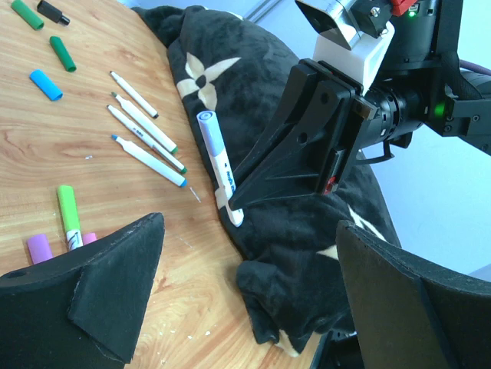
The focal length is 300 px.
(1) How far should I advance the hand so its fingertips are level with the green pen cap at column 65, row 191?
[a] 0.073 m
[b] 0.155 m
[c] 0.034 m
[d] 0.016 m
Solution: [a] 0.073 m
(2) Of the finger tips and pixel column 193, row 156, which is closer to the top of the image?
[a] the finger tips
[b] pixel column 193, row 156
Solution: [b] pixel column 193, row 156
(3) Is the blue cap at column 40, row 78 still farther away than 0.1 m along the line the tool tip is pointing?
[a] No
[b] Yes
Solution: [b] Yes
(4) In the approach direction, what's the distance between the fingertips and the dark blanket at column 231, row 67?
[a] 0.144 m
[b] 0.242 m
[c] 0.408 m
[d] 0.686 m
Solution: [c] 0.408 m
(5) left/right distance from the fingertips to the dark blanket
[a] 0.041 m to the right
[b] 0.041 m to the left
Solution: [b] 0.041 m to the left
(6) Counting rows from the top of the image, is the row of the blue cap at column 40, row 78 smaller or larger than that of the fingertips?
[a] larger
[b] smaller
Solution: [b] smaller
